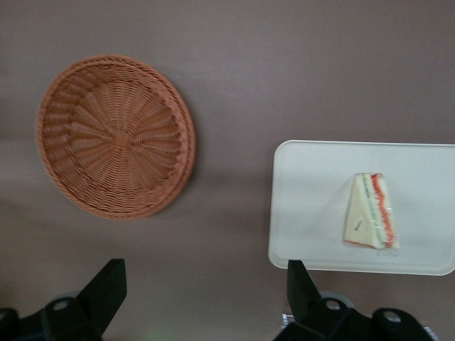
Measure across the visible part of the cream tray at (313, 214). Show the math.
Physical size ≈ 26.8 cm
Edge pixels: (361, 272), (364, 143)
Apparent size = √((364 − 361)² + (272 − 143)²) = 129 px
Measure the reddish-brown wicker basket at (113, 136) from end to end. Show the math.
Physical size ≈ 29.1 cm
Edge pixels: (72, 64), (159, 209)
Apparent size = √((159 − 72)² + (209 − 64)²) = 169 px
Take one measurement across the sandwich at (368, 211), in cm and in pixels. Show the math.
Physical size ≈ 8.0 cm
Edge pixels: (347, 211), (390, 211)
Apparent size = 390 − 347 = 43 px
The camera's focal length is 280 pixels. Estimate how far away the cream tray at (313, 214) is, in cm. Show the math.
Depth = focal length × physical size ÷ apparent size = 280 × 26.8 ÷ 129 = 58.2 cm
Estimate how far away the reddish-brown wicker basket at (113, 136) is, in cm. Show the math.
Depth = focal length × physical size ÷ apparent size = 280 × 29.1 ÷ 169 = 48.2 cm
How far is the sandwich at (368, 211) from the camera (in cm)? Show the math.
Depth = focal length × physical size ÷ apparent size = 280 × 8.0 ÷ 43 = 52.1 cm
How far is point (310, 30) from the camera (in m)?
0.484
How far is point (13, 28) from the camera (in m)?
0.515
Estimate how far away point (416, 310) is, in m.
0.584
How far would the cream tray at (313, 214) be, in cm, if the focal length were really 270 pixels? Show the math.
Depth = focal length × physical size ÷ apparent size = 270 × 26.8 ÷ 129 = 56.1 cm
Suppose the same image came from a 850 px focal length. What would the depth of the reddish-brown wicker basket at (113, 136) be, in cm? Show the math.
Depth = focal length × physical size ÷ apparent size = 850 × 29.1 ÷ 169 = 146.4 cm
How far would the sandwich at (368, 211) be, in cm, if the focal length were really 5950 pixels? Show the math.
Depth = focal length × physical size ÷ apparent size = 5950 × 8.0 ÷ 43 = 1107.0 cm
